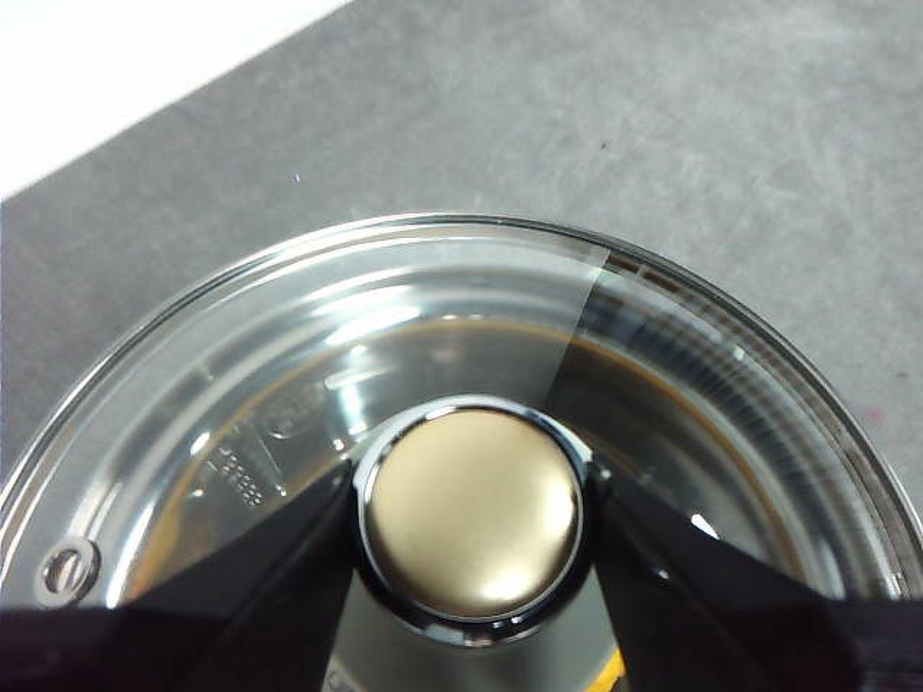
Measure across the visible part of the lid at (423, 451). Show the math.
True span ≈ 22.4 cm
Edges: (28, 451), (873, 451)
Span in the image = 873 − 28 = 845 px
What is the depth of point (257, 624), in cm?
8.1
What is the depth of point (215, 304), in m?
0.203
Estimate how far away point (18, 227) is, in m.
0.443
